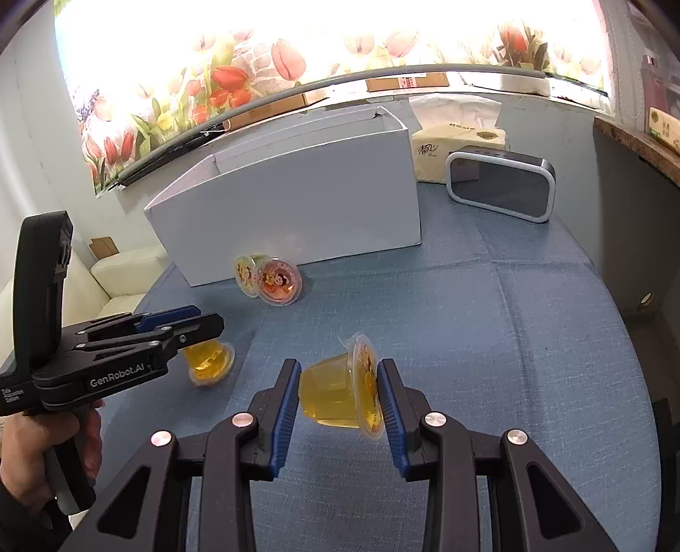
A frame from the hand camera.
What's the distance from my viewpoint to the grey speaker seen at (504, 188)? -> 270 mm.
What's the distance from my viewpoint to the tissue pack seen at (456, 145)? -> 322 mm.
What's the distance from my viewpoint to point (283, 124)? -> 537 mm.
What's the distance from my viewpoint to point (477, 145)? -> 304 mm.
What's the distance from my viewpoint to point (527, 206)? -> 260 mm.
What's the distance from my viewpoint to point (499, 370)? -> 156 mm.
